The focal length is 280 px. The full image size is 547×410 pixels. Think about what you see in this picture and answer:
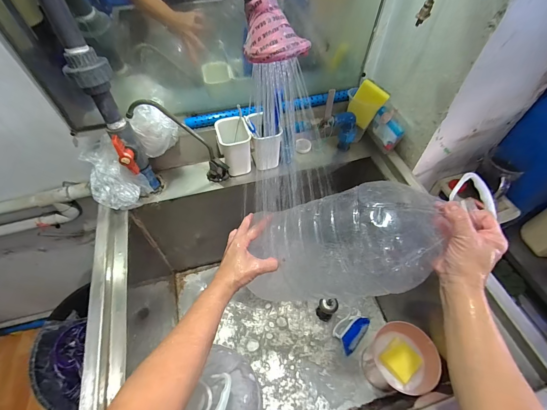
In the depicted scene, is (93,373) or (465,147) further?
(465,147)

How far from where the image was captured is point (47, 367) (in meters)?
0.808

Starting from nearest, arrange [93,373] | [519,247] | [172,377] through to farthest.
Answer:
1. [172,377]
2. [93,373]
3. [519,247]

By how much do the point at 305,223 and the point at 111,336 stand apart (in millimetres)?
385

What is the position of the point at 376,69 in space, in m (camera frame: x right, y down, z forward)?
(0.273, -0.358, 0.751)

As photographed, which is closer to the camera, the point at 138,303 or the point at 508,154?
the point at 508,154

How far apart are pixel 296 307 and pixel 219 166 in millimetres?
526

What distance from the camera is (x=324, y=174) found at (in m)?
0.749

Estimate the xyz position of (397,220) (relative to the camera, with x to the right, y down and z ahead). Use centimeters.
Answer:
(17.0, 2.1, 38.9)

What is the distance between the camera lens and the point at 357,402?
76.8cm

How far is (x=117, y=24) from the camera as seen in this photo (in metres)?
1.120

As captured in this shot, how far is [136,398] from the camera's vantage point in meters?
0.304

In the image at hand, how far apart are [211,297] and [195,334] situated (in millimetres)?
55

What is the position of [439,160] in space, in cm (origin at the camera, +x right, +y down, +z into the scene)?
(41.9, -11.3, 71.7)

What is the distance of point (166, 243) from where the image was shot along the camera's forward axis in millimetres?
996

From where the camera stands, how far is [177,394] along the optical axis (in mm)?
320

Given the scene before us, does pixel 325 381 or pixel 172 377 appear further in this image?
pixel 325 381

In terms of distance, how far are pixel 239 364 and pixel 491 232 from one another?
0.452 metres

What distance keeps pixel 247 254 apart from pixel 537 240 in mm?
879

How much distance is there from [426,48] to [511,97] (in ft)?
0.701

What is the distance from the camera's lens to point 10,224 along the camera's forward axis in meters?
0.841

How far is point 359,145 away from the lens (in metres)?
0.792

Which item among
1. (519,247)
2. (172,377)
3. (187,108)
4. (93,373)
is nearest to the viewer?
(172,377)
